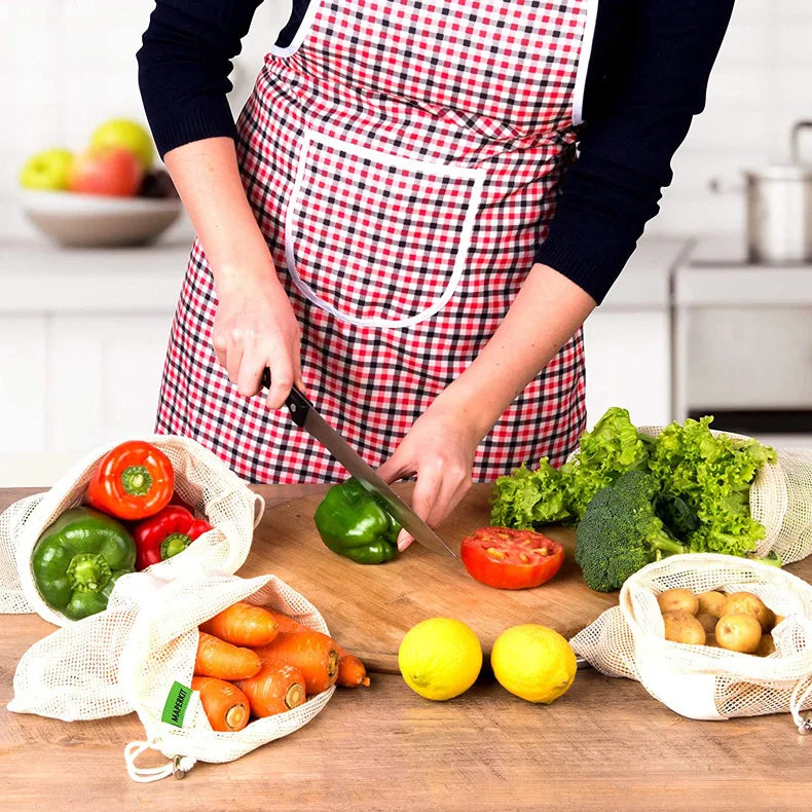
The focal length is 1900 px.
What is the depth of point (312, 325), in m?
1.979
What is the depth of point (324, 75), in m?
1.924
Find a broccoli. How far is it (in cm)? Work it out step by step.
Pixel: (622, 532)
Edge pixels: (595, 589), (649, 474)
Size in the image = √((649 − 595)² + (589 − 474)²) = 127 px
Physical size ≈ 10.9 cm
Depth = focal length × physical size / size in the image = 1900 × 10.9 / 127 = 163.1 cm
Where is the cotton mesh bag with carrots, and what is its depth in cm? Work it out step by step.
Pixel: (190, 667)
Edge pixels: (14, 676), (354, 658)
Size in the image = √((354 − 14)² + (676 − 658)²) = 340 px
Physical size ≈ 25.5 cm
Depth = focal length × physical size / size in the image = 1900 × 25.5 / 340 = 142.5 cm
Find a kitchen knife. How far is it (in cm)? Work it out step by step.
Pixel: (359, 468)
Edge pixels: (264, 371), (453, 556)
Size in the image = √((453 − 264)² + (556 − 371)²) = 264 px
Physical size ≈ 23.8 cm
Depth = focal length × physical size / size in the image = 1900 × 23.8 / 264 = 171.3 cm
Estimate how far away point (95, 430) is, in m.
2.887
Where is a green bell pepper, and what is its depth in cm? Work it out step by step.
Pixel: (81, 561)
Edge pixels: (53, 609), (108, 516)
Size in the image = √((108 − 53)² + (609 − 516)²) = 108 px
Physical size ≈ 9.0 cm
Depth = focal length × physical size / size in the image = 1900 × 9.0 / 108 = 158.3 cm
